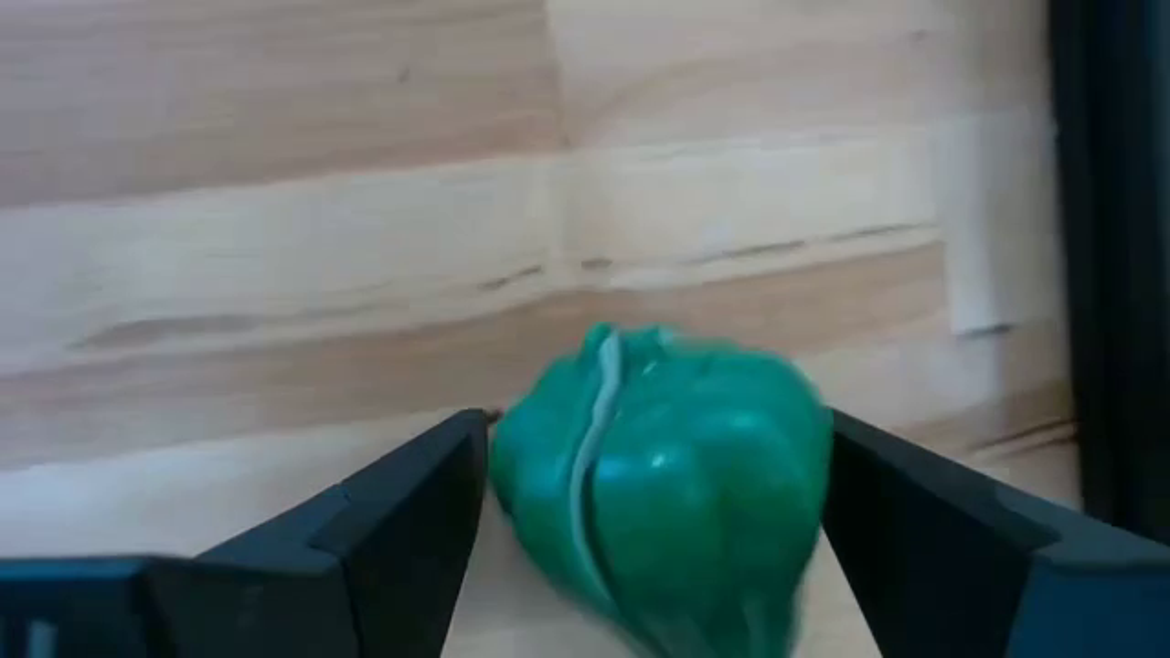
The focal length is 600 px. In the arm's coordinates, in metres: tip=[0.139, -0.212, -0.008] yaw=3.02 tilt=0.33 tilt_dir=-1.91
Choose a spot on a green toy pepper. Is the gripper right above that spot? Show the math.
Green toy pepper: pixel (664, 445)
Spot straight below the gripper: (653, 433)
Gap right in the image ≈ -0.004 m
Gap up in the image ≈ 0.005 m (measured parallel to the ground, though from here the point appears below the landing spot)
Image right, in the arm's axes = (cos(yaw), sin(yaw)) = (cos(3.02), sin(3.02)) = (-0.993, 0.121)
Image up, in the arm's axes = (-sin(yaw), cos(yaw)) = (-0.121, -0.993)
Move = gap right × image right + gap up × image up = -0.004 × (-0.993, 0.121) + 0.005 × (-0.121, -0.993) = (0.003, -0.005) m
Target = tip + move = (0.139, -0.212) + (0.003, -0.005) = (0.142, -0.217) m
Distance to move = √(0.003² + (-0.005)²) = 0.006 m
Lined up (within 0.02 m)? 0.006 < 0.02, so yes
